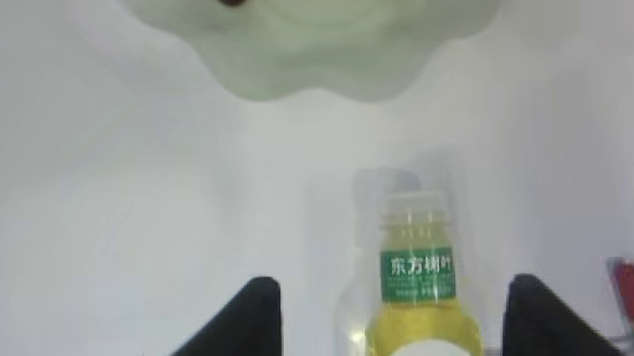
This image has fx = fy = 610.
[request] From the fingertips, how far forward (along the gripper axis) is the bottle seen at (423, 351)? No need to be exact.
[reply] Around 15 cm forward.
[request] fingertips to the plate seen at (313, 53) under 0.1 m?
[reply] no
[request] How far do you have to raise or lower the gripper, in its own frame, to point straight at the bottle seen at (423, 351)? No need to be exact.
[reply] You'd move 13 cm down.
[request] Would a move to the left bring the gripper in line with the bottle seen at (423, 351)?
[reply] no
